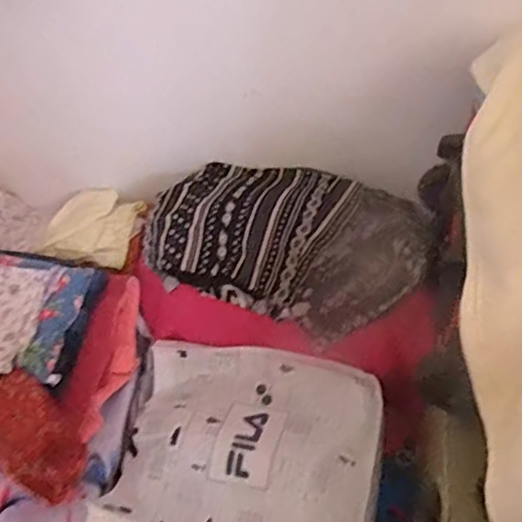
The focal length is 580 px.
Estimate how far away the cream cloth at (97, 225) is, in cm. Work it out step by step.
Edge pixels: (41, 231), (127, 259)
Real span ≈ 18.4 cm
Span in the image = √((127 − 41)² + (259 − 231)²) = 90 px
Depth = focal length × real span ÷ span in the image = 580 × 18.4 ÷ 90 = 118.6 cm
